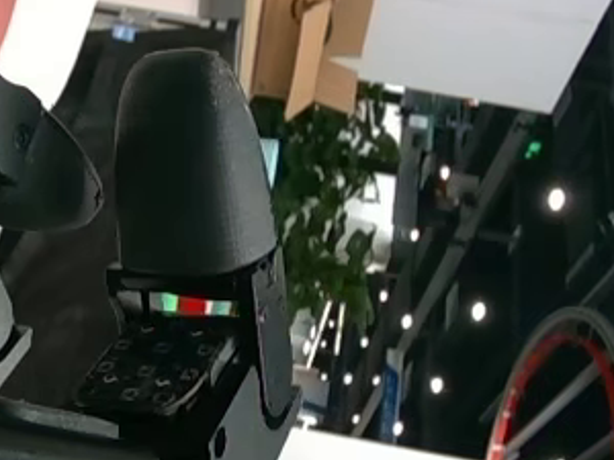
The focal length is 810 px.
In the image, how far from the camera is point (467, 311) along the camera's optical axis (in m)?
5.14

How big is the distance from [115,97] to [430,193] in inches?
166.26

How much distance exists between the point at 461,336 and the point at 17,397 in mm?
4427

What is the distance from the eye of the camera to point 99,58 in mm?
1101

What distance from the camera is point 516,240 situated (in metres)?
4.95

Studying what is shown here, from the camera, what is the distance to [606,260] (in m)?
4.26

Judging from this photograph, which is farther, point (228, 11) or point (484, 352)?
point (484, 352)

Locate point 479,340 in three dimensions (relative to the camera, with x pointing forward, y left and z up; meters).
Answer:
(5.128, -1.043, -0.684)

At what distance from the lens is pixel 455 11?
2.30 meters

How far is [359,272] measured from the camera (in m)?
3.90

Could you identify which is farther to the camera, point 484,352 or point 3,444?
point 484,352

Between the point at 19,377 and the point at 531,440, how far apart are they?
4.13 metres

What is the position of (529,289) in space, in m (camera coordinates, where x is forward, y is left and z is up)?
(4.862, -1.259, -0.348)

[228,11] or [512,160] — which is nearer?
[228,11]

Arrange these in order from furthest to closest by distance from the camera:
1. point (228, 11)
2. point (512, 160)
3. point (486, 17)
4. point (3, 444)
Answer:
point (512, 160), point (486, 17), point (228, 11), point (3, 444)

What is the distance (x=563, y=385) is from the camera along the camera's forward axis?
445.7 cm

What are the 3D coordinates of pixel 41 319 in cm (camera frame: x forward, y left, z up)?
(94.2, 32.0, -10.8)

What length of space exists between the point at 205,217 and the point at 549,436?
4.67 metres

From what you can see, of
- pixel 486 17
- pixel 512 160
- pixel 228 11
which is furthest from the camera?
pixel 512 160

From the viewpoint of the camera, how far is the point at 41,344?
93.0 centimetres

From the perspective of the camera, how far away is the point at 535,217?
4.96 metres

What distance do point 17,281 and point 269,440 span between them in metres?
0.88

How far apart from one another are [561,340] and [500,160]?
47.39 inches
